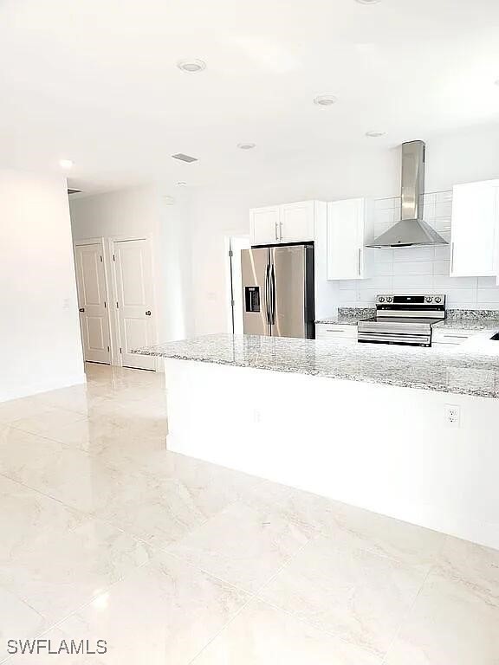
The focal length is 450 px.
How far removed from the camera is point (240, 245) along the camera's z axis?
6.77m

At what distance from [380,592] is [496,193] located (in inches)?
144

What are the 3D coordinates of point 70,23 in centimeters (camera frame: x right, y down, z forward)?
(-93, -160, 235)

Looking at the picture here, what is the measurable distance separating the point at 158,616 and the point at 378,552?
1094mm

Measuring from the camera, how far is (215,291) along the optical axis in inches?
266

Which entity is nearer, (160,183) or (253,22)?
(253,22)

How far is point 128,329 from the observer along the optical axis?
271 inches

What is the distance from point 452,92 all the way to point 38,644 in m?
4.12

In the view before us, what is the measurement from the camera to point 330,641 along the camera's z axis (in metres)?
1.73

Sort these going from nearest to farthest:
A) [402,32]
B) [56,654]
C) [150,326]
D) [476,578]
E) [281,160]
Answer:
[56,654], [476,578], [402,32], [281,160], [150,326]

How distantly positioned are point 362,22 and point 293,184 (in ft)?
10.7

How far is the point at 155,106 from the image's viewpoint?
11.4ft

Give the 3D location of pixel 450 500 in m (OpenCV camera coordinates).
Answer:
(1.06, 0.88, 2.38)

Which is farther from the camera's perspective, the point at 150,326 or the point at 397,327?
the point at 150,326

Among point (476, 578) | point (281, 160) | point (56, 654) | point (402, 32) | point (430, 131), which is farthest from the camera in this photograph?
point (281, 160)

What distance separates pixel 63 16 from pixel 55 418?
3.48 m

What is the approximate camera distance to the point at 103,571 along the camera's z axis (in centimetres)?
215

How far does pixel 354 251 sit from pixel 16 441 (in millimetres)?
3860

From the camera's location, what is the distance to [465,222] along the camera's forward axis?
4328 mm

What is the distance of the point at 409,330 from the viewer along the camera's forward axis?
446 cm

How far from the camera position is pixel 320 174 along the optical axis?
17.9 feet

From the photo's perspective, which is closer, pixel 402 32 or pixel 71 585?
pixel 71 585

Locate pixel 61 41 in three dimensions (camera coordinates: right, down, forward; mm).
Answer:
(-1045, -1617, 2514)
